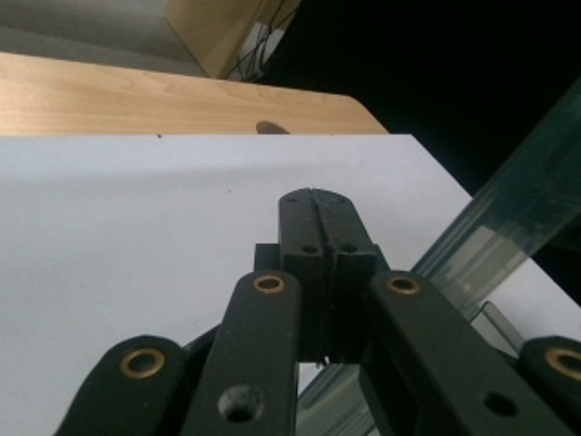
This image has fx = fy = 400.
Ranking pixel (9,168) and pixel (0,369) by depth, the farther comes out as pixel (9,168).
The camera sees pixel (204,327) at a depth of 177 mm.
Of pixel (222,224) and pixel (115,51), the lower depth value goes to pixel (222,224).
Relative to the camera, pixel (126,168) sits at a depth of 215 mm.
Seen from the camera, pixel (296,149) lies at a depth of 341 mm.
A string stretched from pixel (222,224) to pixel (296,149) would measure 136 mm.
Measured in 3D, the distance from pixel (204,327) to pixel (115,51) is 1644 mm.
